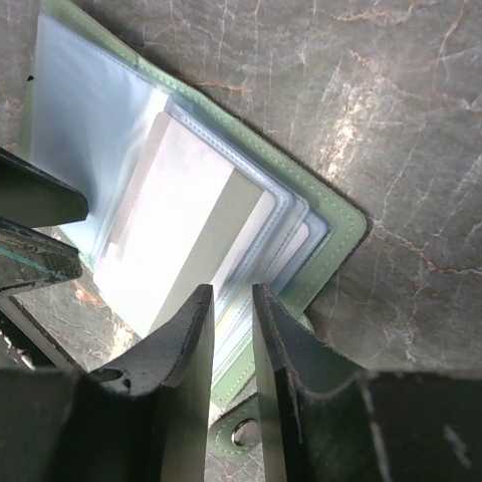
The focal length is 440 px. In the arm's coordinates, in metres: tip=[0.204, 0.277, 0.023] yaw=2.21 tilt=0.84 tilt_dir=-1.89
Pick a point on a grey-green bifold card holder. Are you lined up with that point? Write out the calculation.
Grey-green bifold card holder: pixel (89, 150)
Spot straight below the gripper: (244, 287)
Offset right in the image ≈ -0.078 m
Offset up in the image ≈ 0.048 m
Image right, in the arm's axes = (cos(yaw), sin(yaw)) = (cos(2.21), sin(2.21)) = (-0.597, 0.803)
Image up, in the arm's axes = (-sin(yaw), cos(yaw)) = (-0.803, -0.597)
Move = offset right * image right + offset up * image up = -0.078 * (-0.597, 0.803) + 0.048 * (-0.803, -0.597) = (0.008, -0.091) m
Goal = tip + move = (0.204, 0.277) + (0.008, -0.091) = (0.212, 0.186) m
Distance to move = sqrt(0.008^2 + (-0.091)^2) = 0.091 m
Lined up (within 0.02 m)? 0.091 >= 0.02, so no
